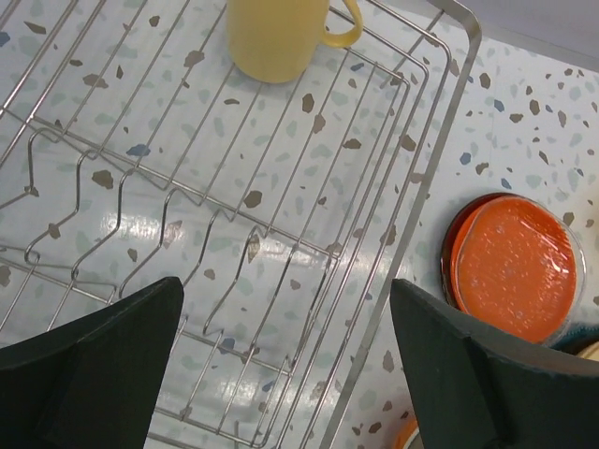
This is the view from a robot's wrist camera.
Given the gripper's current pointing direction, how far ahead of the fingertips is the orange plate at (512, 254)?
Approximately 14.8 centimetres.
Q: how far are the fingertips from the rack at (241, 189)?
Approximately 20.8 centimetres.
Determine the left-right offset of the orange plate at (512, 254) from the fingertips.
22.5 centimetres to the right.
